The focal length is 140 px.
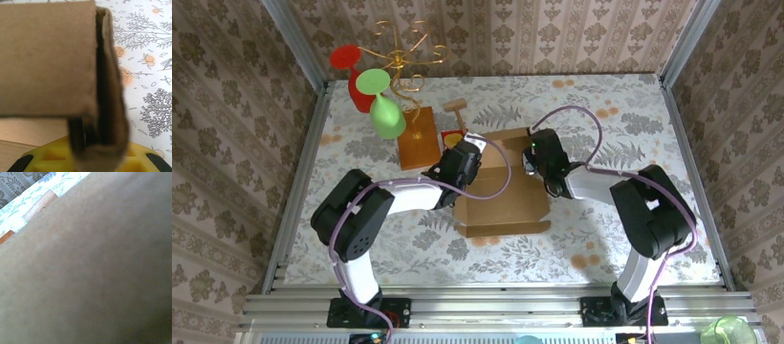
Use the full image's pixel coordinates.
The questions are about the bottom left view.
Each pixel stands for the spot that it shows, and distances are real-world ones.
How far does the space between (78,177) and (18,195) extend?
0.636ft

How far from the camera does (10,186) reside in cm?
35.0

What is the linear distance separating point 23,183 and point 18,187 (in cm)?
1.8

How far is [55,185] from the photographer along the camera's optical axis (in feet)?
0.994

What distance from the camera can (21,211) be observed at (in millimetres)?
317

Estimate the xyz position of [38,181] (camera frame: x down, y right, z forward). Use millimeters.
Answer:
(-193, -121, 345)

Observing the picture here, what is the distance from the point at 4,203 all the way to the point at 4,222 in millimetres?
90

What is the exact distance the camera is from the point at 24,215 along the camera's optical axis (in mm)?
253

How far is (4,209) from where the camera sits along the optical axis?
35.7 cm

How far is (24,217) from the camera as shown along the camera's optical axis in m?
0.252

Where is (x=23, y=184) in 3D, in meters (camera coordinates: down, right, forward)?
(-0.193, -0.164, 0.357)

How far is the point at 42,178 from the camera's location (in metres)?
0.344

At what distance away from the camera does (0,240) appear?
0.265 meters

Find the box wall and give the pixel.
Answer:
[101, 272]
